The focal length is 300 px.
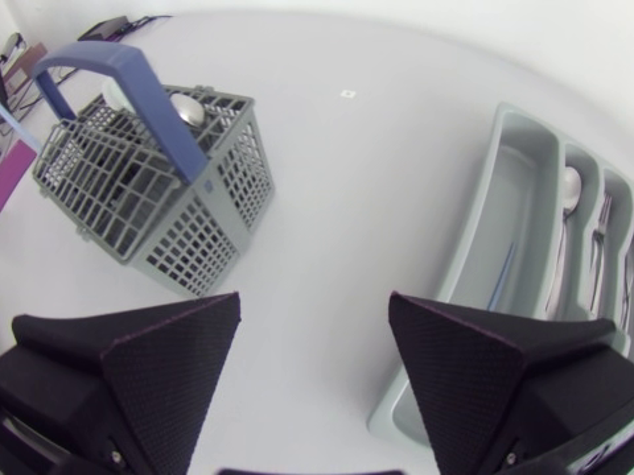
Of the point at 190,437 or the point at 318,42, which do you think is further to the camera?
the point at 318,42

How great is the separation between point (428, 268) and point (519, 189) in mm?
156

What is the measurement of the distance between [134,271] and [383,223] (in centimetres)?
26.6

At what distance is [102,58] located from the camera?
9.9 cm

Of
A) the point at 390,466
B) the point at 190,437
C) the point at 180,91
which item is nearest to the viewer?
the point at 190,437

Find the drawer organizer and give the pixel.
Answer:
(469, 251)

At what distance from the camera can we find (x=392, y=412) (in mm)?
179

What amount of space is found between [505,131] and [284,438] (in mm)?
386

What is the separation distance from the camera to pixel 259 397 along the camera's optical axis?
221 mm

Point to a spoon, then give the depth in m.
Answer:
(573,191), 0.252 m

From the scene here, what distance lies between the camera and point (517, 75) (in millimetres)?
389

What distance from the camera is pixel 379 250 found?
0.27 m

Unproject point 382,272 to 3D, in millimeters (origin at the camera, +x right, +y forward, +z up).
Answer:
(58, 261, -31)

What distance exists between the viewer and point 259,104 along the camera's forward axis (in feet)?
1.24

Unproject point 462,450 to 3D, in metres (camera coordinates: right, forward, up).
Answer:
(0.038, 0.058, -0.057)

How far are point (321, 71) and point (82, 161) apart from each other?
0.35 metres

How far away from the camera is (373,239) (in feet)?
0.91

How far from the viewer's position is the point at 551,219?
0.703 ft

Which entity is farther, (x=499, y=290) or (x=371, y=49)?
(x=371, y=49)
